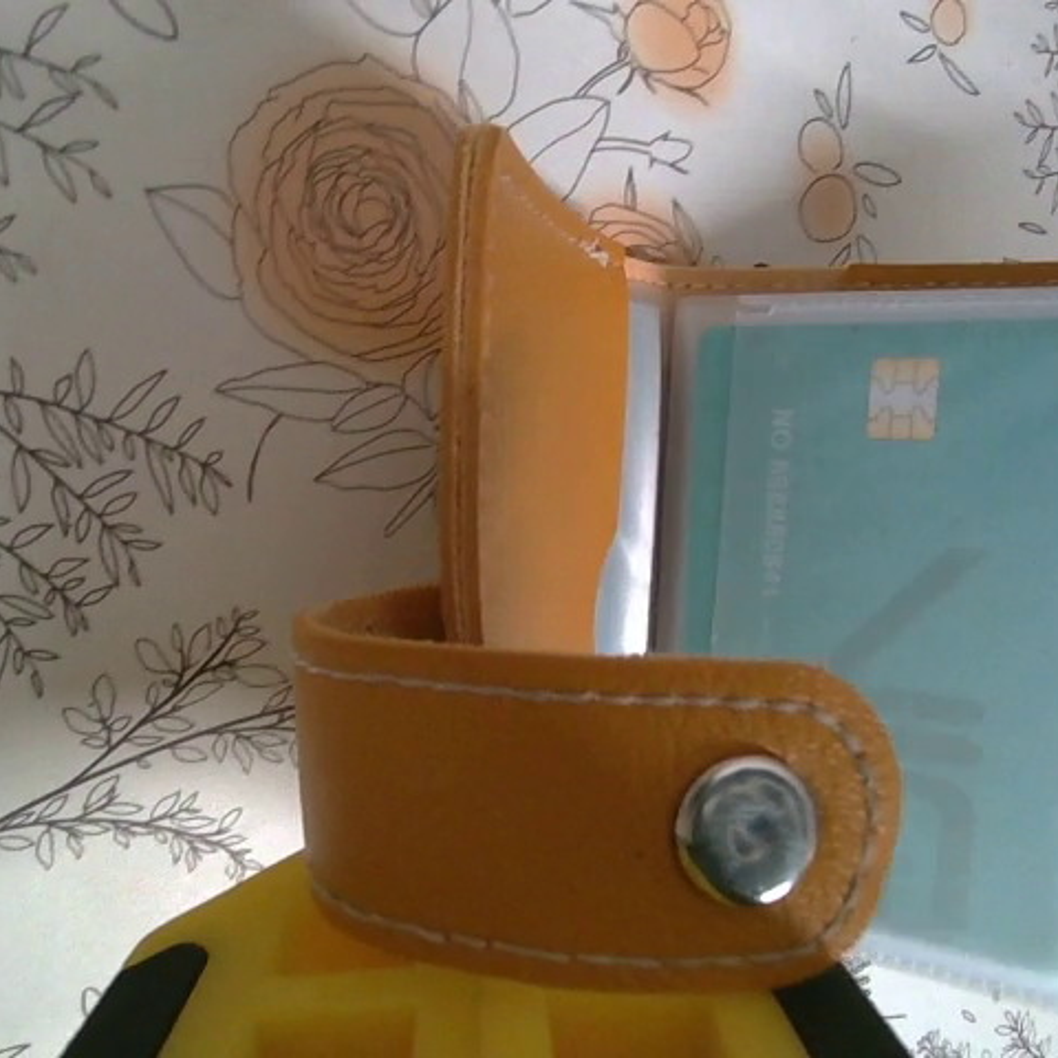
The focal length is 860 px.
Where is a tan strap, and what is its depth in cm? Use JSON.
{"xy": [490, 792], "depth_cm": 5.8}
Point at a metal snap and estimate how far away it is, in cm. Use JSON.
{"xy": [746, 825], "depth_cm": 5.5}
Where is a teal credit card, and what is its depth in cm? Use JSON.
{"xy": [911, 490], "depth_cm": 10.3}
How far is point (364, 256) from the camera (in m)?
0.12
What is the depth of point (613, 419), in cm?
11.1
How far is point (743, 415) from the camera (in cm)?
11.3
